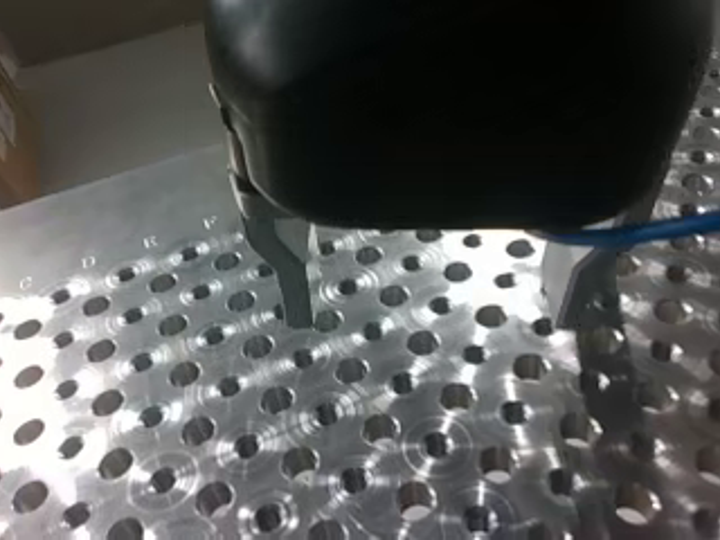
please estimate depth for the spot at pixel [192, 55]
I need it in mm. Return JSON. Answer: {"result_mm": 2024}
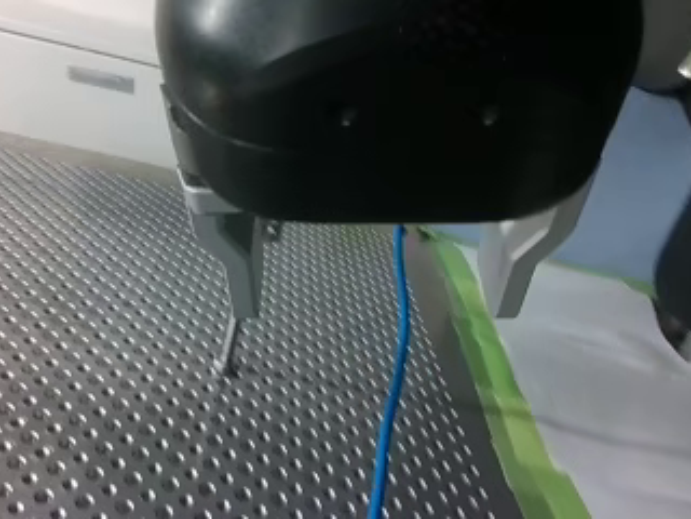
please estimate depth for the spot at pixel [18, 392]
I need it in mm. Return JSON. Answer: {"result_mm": 386}
